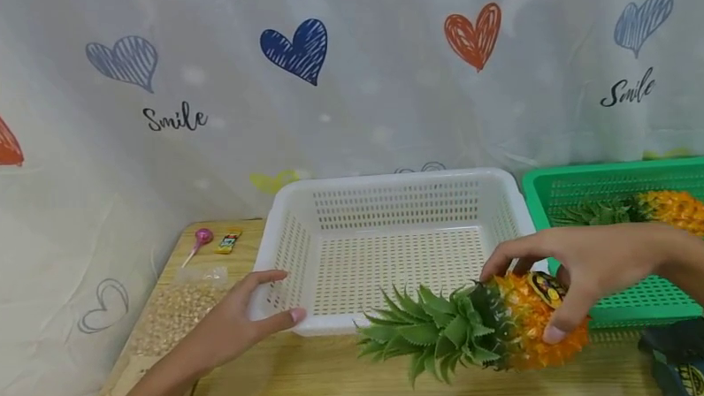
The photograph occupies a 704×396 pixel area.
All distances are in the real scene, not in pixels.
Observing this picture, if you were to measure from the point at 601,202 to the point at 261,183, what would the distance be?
505mm

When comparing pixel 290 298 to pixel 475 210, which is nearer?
pixel 290 298

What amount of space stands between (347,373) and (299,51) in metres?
0.43

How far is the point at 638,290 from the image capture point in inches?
16.71

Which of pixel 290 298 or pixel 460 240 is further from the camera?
pixel 460 240

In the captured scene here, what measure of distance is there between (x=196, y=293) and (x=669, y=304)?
0.59 metres

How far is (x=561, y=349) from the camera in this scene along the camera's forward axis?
1.064 ft

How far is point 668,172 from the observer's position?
0.56 m

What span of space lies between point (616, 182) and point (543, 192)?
11.4cm

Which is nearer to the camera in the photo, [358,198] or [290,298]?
[290,298]

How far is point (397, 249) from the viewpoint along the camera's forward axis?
64.3 cm

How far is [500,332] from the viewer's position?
32.4cm

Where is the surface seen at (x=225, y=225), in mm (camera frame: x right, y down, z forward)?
(-214, 53, 747)

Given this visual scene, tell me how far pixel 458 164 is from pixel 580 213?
0.19 metres

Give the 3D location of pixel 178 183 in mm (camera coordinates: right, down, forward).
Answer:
(-266, -23, 688)

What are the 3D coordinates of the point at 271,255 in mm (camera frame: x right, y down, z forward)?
(-103, 84, 558)

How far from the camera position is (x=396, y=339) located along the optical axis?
12.59 inches

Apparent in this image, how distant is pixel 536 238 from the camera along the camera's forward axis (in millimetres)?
337

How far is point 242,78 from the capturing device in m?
0.54

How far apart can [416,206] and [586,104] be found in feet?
0.93

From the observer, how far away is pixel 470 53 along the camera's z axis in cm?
47.9
